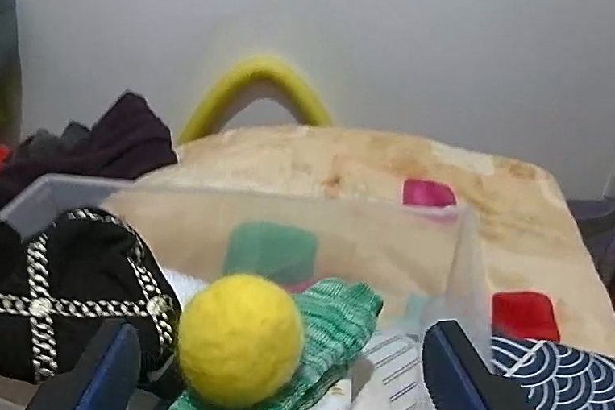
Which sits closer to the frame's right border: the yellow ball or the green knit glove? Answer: the green knit glove
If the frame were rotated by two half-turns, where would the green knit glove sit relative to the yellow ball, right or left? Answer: right
